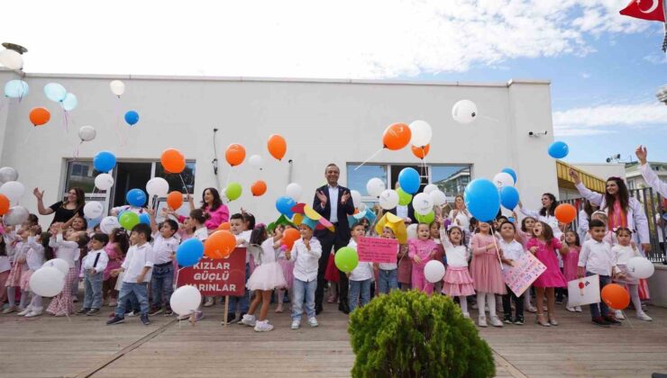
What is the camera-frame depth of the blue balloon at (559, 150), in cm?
571.5
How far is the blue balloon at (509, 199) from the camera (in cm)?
496.5
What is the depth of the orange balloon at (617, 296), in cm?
402.0
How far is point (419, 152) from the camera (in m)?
6.29
